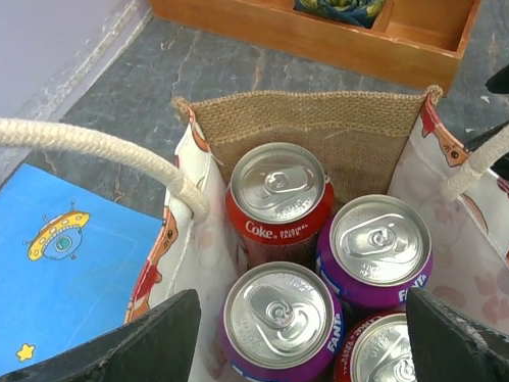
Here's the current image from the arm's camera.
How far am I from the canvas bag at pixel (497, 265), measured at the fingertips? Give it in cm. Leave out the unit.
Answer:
11.7
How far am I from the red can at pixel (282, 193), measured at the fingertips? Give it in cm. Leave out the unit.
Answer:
9.0
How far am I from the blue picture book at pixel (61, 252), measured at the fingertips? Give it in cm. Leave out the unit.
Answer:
26.6
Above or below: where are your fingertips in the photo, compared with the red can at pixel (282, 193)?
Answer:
below
